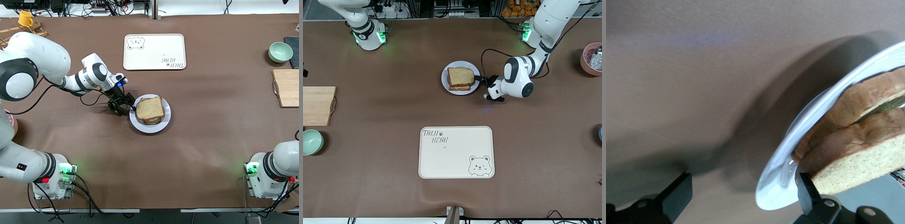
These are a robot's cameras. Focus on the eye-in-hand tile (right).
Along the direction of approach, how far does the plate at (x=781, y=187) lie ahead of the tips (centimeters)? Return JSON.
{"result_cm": 2.7}
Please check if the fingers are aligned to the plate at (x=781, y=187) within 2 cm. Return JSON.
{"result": false}
